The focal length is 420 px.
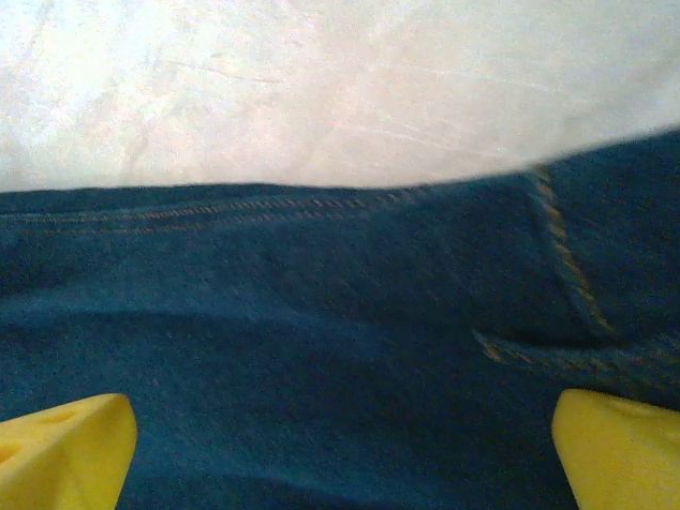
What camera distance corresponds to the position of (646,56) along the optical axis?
103mm

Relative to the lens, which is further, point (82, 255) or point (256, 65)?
point (82, 255)

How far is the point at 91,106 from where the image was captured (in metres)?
0.218

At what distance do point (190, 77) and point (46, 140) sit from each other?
11.9 cm

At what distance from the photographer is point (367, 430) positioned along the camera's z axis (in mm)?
126

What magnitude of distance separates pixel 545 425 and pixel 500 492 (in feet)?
0.069

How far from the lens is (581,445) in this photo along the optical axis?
0.276 ft

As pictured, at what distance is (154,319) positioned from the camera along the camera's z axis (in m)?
0.168

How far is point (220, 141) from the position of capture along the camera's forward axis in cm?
17.2

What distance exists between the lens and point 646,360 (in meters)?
0.096

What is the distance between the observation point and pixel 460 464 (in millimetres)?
114

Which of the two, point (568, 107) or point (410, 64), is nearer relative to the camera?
point (568, 107)

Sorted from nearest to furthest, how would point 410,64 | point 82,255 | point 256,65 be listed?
1. point 410,64
2. point 256,65
3. point 82,255

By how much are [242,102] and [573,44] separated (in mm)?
115

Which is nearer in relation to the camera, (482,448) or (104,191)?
(482,448)

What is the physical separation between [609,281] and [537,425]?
4.1 centimetres

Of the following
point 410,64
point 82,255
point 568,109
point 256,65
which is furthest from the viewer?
point 82,255

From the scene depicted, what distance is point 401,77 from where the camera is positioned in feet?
0.441

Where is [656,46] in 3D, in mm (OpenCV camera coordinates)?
(77, -51, 102)

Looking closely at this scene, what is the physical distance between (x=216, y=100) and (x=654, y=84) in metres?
0.149

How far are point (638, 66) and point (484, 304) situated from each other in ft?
0.230

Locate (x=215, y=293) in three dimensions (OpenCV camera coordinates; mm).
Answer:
(-46, 14, 155)

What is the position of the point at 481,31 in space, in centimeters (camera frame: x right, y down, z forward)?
(4.1, -6.5, 12.3)
